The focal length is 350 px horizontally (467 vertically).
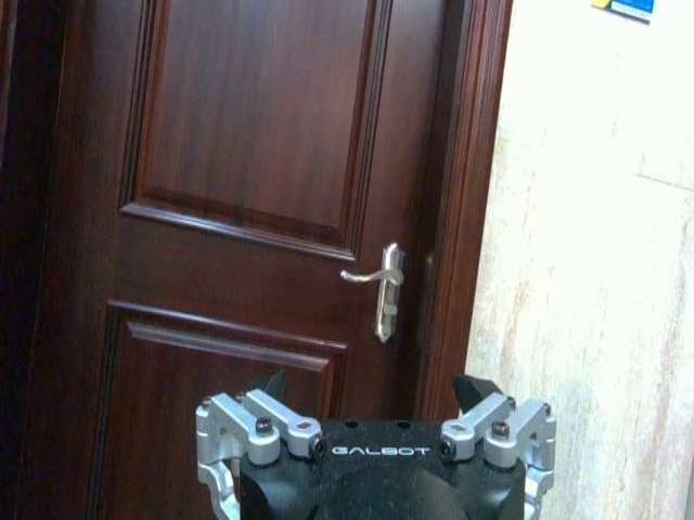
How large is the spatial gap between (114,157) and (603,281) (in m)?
0.911

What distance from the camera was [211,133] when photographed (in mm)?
656

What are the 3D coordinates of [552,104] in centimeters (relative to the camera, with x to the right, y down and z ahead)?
(36.2, -21.6, 63.2)

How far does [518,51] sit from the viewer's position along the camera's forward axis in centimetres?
62.4

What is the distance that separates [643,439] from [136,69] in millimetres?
1074

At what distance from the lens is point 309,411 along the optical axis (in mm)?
706

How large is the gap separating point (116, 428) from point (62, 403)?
98 millimetres

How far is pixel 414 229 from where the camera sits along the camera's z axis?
2.323 ft

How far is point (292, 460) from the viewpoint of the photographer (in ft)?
0.463

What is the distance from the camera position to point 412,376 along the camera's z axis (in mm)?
660

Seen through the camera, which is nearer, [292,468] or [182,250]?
[292,468]

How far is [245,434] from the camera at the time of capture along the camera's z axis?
0.145 meters

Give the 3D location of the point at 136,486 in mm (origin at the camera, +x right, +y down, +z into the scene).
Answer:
(-415, 323, 680)

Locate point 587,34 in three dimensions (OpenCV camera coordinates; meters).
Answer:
(0.426, -0.312, 0.634)

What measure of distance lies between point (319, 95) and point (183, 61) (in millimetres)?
250

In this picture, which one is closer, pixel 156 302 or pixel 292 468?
pixel 292 468

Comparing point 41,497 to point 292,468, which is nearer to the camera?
point 292,468

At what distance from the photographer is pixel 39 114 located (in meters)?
0.577

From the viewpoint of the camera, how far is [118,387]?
661 millimetres

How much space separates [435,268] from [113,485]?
682mm

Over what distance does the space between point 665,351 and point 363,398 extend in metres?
0.578
